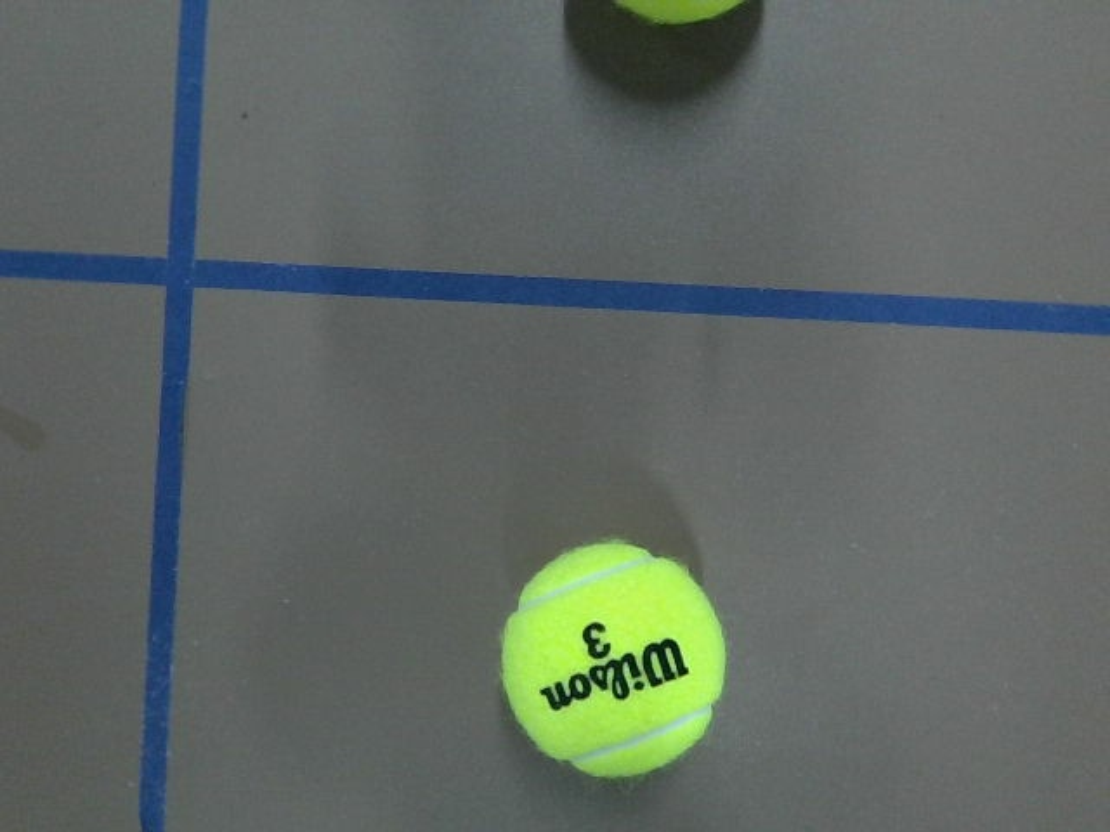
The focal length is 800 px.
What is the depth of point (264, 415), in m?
0.276
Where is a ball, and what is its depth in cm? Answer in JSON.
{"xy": [614, 640], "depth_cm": 21.3}
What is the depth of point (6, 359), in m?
0.279
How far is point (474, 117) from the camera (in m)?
0.269
